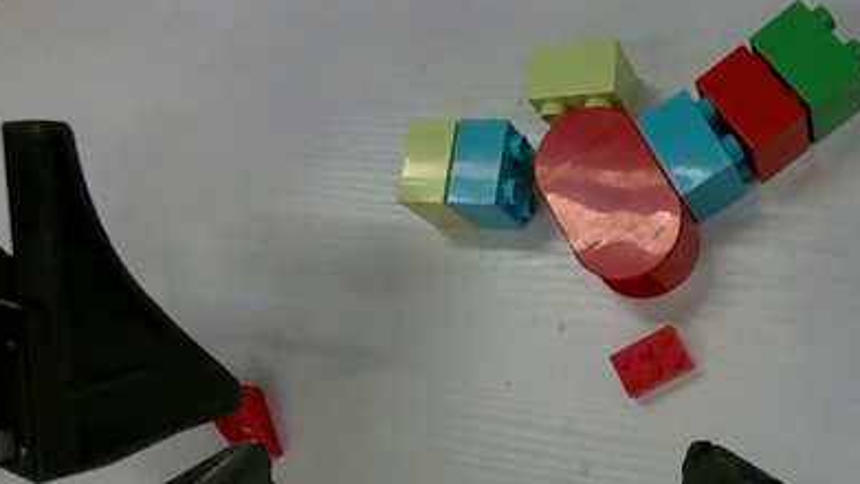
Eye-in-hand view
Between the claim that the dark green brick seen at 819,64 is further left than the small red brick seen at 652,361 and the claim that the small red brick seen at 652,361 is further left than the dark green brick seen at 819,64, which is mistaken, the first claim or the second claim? The first claim.
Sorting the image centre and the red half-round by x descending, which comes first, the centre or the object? The object.
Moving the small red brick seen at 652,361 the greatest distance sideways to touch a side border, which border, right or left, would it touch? Left.
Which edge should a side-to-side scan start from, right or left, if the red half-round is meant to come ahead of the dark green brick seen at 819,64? Left.
